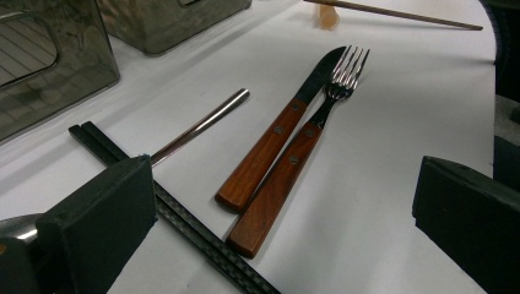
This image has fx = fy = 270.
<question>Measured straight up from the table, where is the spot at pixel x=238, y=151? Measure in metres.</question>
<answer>0.000 m</answer>
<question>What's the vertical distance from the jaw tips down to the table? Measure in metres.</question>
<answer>0.045 m</answer>
